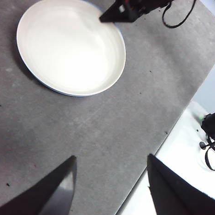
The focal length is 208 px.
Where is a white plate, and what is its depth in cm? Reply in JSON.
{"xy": [70, 45], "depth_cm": 43.8}
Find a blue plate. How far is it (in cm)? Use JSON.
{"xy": [70, 93], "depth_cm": 37.4}
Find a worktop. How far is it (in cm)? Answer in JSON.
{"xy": [31, 128], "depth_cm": 33.7}
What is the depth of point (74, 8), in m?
0.458
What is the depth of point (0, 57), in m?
0.364
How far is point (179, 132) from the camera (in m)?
0.481
